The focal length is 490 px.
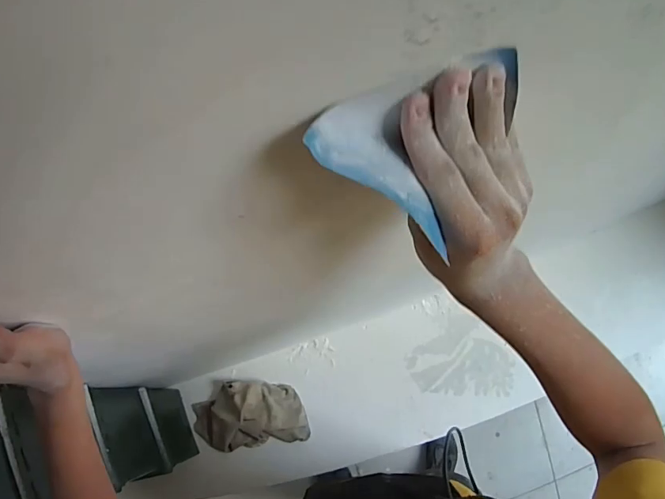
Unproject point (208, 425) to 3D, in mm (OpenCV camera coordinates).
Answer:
(-241, 346, 890)

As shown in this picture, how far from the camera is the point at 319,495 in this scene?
476 millimetres

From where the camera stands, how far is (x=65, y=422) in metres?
0.320

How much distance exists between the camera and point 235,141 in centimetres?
19.3

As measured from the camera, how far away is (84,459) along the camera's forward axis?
1.067 ft

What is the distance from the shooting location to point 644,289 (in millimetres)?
1025

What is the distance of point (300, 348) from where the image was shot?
0.940 m

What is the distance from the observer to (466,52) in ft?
0.599

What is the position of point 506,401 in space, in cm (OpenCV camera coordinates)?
(35.1, 30.6, 90.6)

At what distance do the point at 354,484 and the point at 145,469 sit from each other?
0.432m

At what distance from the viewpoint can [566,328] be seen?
0.318 metres

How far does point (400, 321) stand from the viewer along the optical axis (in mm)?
939

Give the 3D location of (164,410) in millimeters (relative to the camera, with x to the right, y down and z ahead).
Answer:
(-344, 332, 920)
